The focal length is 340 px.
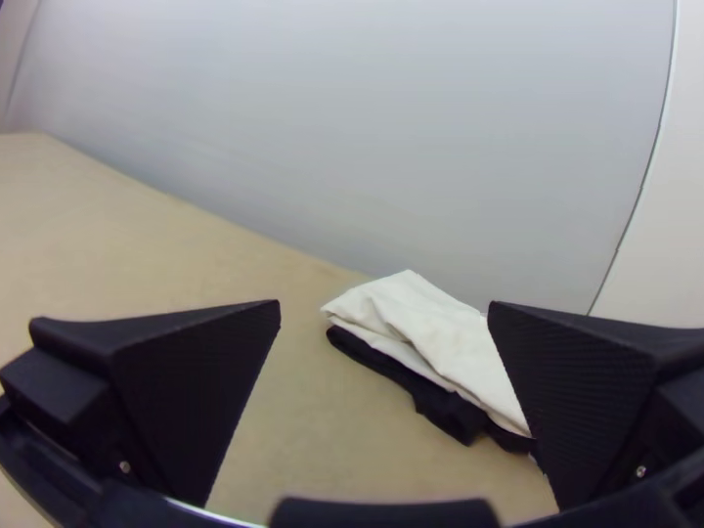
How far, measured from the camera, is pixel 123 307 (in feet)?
0.87

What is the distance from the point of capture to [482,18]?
1.498ft

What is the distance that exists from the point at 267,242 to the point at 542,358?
0.52 metres

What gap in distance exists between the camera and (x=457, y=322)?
0.34 meters

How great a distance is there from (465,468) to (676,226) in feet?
2.71

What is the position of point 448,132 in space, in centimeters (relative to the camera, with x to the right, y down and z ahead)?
(16.8, -23.0, 54.1)

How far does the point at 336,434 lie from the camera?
24.1 centimetres

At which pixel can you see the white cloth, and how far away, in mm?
(435,337), 307 mm

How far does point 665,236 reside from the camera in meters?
0.56

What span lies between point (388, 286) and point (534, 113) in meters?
0.43

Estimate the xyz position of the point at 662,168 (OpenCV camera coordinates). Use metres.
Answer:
(0.713, -0.197, 0.502)

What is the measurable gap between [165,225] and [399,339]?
375mm

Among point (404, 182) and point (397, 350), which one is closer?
point (397, 350)

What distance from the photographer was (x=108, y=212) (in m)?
0.40

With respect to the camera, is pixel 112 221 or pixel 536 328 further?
pixel 112 221

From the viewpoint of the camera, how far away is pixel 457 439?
26.5 centimetres

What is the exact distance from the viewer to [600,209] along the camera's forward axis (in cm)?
56.3

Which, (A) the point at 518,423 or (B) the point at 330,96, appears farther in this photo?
(B) the point at 330,96
